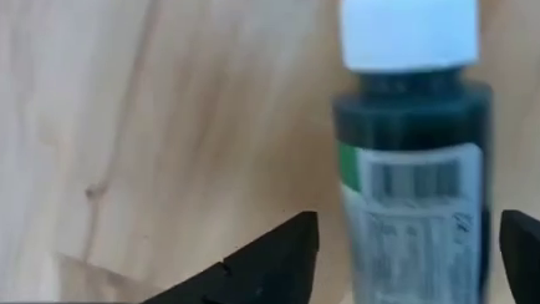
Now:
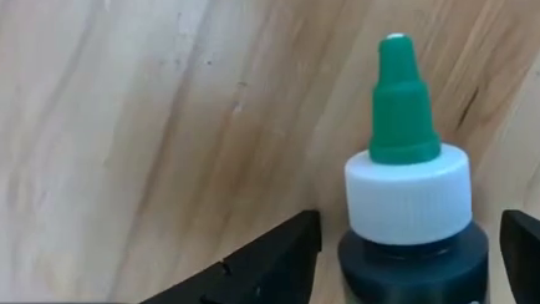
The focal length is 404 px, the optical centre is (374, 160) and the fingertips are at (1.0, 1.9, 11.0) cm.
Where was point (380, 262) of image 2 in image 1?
[373, 100]
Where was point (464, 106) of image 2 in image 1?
out of view
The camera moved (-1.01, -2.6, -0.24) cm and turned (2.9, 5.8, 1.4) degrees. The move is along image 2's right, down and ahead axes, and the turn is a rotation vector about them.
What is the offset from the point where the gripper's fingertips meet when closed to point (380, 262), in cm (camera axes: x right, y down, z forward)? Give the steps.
Same point in image 1: (373, 100)
Lens distortion: small
Without the rotation = (373, 100) rotated by (-2.9, -5.8, -1.4) degrees = (331, 121)
Disparity in y = 121 − 262 = -141 px
Pixels from centre = 121 − 160 = -39 px
Depth = (focal length × move down − pixels from centre × move ahead) ÷ disparity = (404 × (-2.6) − (-39) × (-0.24)) ÷ (-141) = (-1050.4 − 9.36) ÷ (-141) = -1059.76 ÷ (-141) = 7.5 cm
Right of the camera = (x − centre x) × depth ÷ focal length = (380 − 374) × 7.5 ÷ 404 = 0.1 cm
Down from the camera = (y − centre y) × depth ÷ focal length = (262 − 160) × 7.5 ÷ 404 = 1.9 cm
From the fingertips = (right, down, depth) − fingertips = (0.1, 1.9, 7.5) − (1.0, 1.9, 11.0) = (-0.9, 0.0, -3.5) cm
Between the fingers? maybe
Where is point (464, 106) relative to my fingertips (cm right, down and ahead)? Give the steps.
Same point in image 1: out of view, so can't triangulate
Depth ≈ 9.9 cm
Right of the camera = (x − centre x) × depth ÷ focal length = (464 − 374) × 9.9 ÷ 404 = 2.2 cm
Down from the camera = (y − centre y) × depth ÷ focal length = (106 − 160) × 9.9 ÷ 404 = -1.3 cm
From the fingertips = (right, down, depth) − fingertips = (2.2, -1.3, 9.9) − (1.0, 1.9, 11.0) = (1.2, -3.2, -1.1) cm
Between the fingers? no
